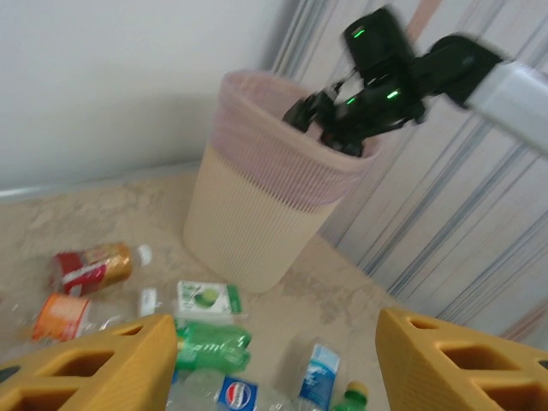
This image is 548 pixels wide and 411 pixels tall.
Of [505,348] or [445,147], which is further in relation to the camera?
[445,147]

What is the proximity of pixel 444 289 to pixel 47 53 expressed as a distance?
892 mm

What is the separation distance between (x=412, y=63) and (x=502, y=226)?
1.534 ft

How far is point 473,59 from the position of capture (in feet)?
1.095

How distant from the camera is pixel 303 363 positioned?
1.536ft

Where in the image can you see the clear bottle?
[235,394]

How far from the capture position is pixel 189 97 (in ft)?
2.618

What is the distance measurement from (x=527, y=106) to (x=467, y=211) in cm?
41.0

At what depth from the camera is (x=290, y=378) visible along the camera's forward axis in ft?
1.590

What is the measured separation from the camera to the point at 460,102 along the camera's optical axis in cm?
35.4

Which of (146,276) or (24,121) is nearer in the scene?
(146,276)

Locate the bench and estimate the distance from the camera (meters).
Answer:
(86, 214), 0.574 meters

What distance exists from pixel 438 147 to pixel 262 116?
45.8cm

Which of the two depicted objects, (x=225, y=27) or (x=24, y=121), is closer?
(x=24, y=121)

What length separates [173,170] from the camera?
2.704 feet

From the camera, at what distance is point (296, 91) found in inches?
24.84

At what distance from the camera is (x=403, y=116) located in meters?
0.398

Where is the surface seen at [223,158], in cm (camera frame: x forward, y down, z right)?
(48.6, -6.5, -6.9)

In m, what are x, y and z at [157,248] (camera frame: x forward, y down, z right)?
(0.580, 0.079, -0.196)

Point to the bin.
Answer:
[258, 231]
